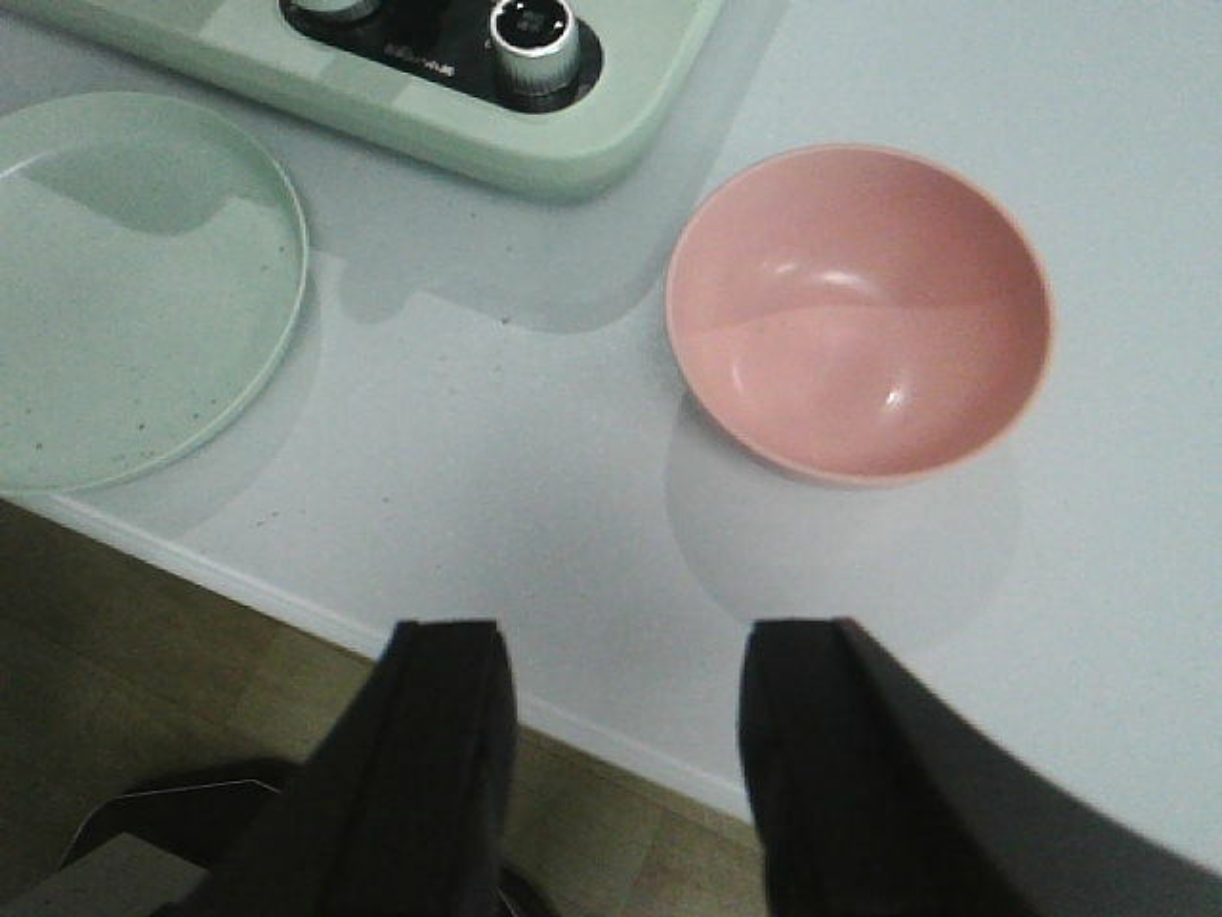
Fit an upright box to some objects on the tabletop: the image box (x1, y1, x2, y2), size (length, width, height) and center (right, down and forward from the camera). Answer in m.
1. pink bowl: [666, 145, 1052, 485], [0.129, 0.110, 0.060], [0.090, -0.049, 0.357] m

